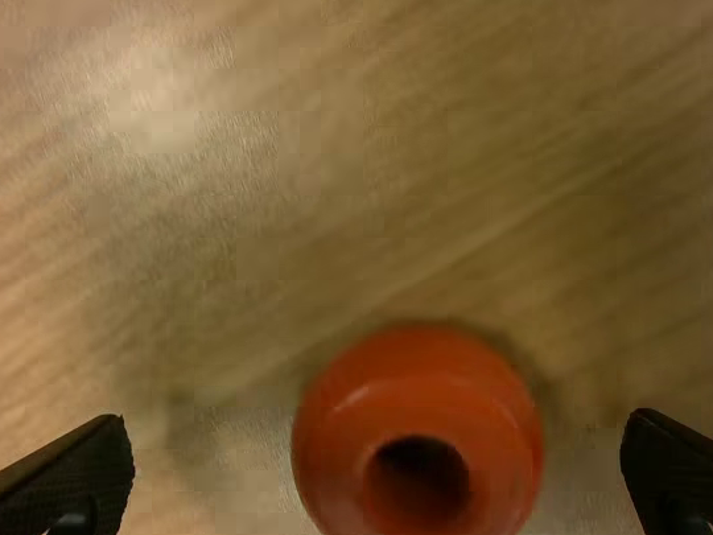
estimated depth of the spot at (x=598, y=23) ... 8.0 cm
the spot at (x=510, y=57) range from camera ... 8.2 cm
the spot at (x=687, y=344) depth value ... 9.3 cm
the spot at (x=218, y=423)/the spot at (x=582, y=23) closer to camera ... the spot at (x=582, y=23)
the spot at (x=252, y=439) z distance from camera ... 10.3 cm
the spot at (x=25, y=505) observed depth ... 6.3 cm
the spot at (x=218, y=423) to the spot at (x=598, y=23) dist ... 9.9 cm
